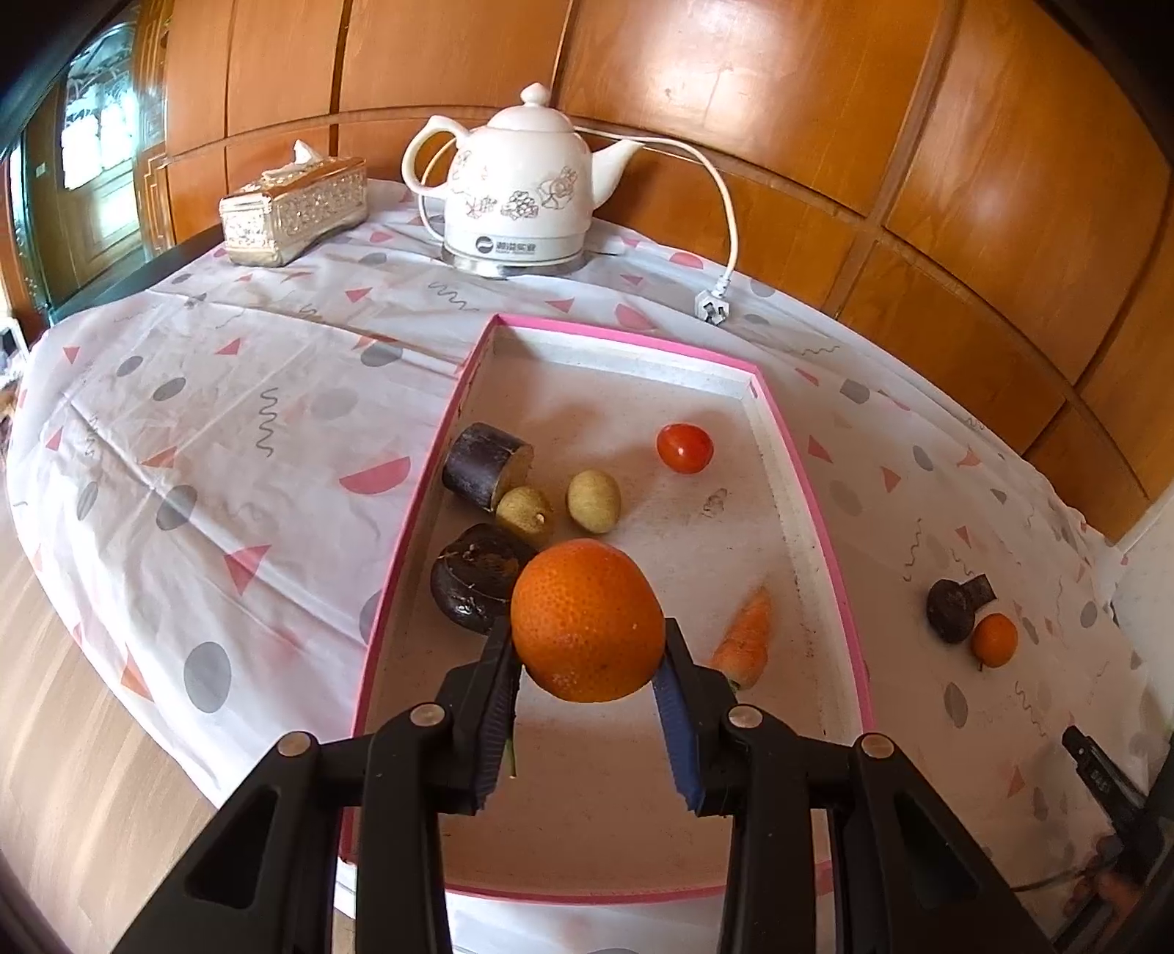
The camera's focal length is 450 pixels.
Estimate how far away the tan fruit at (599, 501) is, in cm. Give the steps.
Physical size ≈ 2.4 cm
Edges: (566, 501), (621, 501)
Size in pixels = 621 - 566 = 55 px
Distance = focal length × physical size / size in pixels = 450 × 2.4 / 55 = 19.6 cm
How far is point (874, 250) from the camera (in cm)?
36.5
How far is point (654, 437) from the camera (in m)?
0.263
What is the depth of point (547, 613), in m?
0.095
